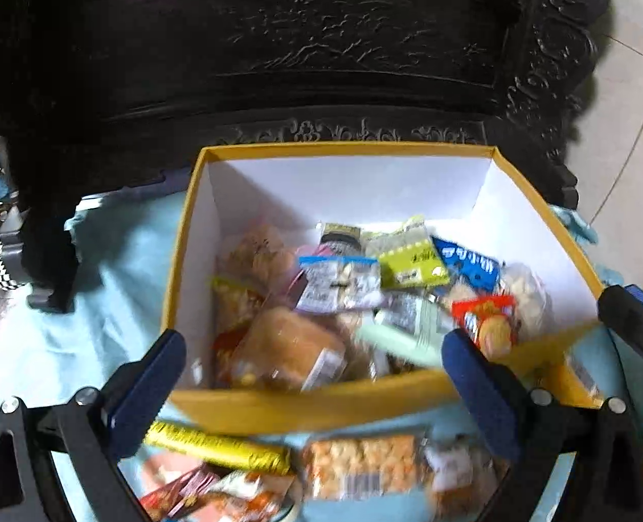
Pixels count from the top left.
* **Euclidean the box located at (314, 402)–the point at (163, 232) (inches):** 11.3
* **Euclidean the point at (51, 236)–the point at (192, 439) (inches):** 10.3
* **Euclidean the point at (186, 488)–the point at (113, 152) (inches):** 14.9
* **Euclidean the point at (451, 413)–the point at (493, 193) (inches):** 9.9
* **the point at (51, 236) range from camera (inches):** 9.9
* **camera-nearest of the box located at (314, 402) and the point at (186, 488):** box located at (314, 402)
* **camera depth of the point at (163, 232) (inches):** 13.3
